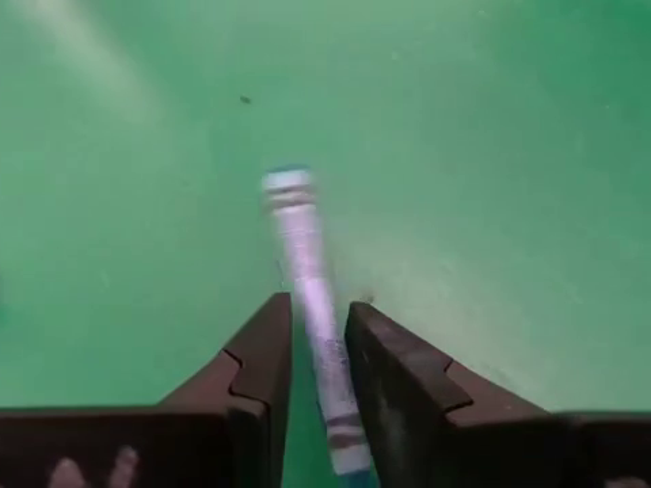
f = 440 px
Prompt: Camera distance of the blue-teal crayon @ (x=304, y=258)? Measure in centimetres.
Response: roughly 11.5 centimetres

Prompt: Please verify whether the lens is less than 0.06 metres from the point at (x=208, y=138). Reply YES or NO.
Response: NO

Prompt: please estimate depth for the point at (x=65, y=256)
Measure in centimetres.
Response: roughly 11.7 centimetres

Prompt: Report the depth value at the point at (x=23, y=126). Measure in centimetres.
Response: roughly 13.4 centimetres

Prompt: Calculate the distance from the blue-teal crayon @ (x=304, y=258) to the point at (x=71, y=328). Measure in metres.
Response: roughly 0.065 metres

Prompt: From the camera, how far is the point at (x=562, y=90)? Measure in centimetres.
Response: roughly 13.0 centimetres

